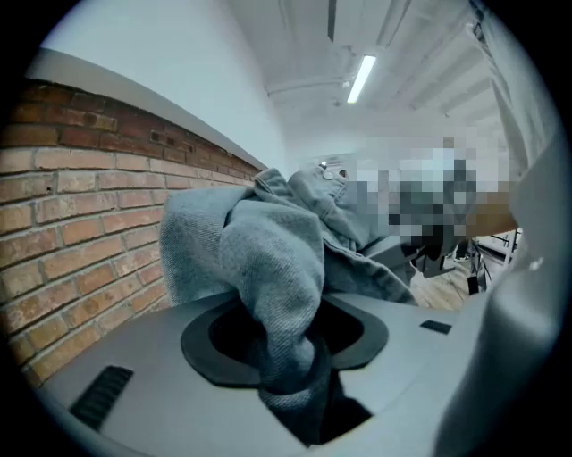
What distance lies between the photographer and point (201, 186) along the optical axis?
57.3 cm

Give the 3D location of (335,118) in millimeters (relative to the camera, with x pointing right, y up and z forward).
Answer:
(1304, 2681, 2727)

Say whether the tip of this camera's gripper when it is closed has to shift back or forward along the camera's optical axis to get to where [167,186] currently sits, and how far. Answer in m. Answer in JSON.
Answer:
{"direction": "forward", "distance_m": 0.282}

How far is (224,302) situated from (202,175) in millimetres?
686

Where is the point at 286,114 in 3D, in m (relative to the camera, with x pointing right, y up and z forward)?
(0.068, 2.635, 2.680)

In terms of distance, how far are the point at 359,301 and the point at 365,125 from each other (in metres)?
4.249

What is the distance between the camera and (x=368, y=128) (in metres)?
2.704

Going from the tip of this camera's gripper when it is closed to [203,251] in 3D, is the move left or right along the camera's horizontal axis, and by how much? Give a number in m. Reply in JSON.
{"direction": "left", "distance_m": 0.064}

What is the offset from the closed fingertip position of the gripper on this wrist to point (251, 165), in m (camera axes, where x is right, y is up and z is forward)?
(-0.314, 0.621, 1.097)

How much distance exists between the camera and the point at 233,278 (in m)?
0.077

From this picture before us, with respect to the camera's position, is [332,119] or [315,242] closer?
[315,242]

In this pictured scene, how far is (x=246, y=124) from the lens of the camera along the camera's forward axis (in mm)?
801

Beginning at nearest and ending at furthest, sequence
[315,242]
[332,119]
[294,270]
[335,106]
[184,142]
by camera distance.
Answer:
[294,270], [315,242], [184,142], [335,106], [332,119]

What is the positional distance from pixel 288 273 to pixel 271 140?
182.9 centimetres

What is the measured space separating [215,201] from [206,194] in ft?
0.037

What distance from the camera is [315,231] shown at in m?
0.092

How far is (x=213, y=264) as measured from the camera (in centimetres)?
8.5

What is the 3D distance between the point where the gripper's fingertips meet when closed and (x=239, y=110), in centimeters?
104.9

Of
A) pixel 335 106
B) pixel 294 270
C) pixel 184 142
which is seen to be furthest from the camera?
pixel 335 106

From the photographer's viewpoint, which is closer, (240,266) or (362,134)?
(240,266)

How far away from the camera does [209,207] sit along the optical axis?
0.094 meters

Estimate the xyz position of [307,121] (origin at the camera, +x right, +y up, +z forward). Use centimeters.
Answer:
(58.2, 257.1, 284.2)

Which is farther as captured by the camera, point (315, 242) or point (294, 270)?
point (315, 242)

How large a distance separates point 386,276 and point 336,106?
3.641m

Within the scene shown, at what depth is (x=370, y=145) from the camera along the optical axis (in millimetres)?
2887

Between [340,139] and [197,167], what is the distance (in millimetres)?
3605

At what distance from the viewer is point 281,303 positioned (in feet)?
0.215
